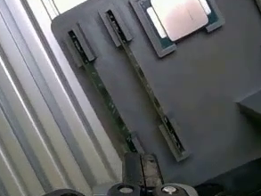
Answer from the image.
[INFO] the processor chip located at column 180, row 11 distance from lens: 30 cm
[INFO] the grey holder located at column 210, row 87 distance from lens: 32 cm
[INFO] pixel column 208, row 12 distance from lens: 30 cm
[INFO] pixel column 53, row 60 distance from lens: 32 cm
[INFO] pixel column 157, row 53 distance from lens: 30 cm
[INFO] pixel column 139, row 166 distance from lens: 14 cm
